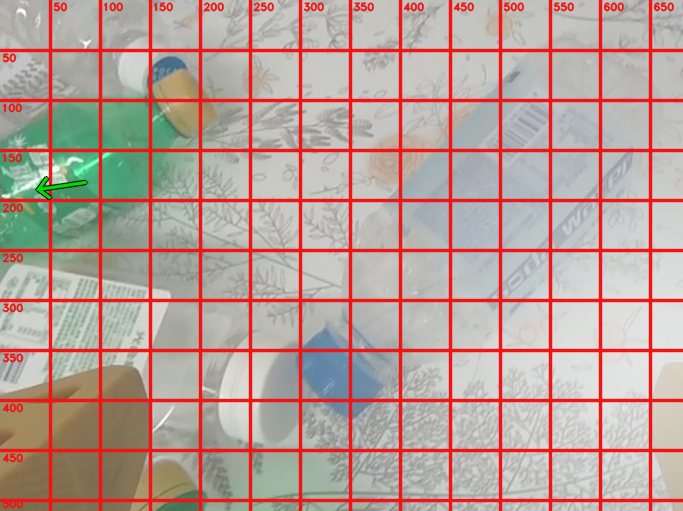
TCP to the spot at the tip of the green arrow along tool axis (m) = 0.169
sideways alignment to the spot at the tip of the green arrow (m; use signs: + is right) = -0.165
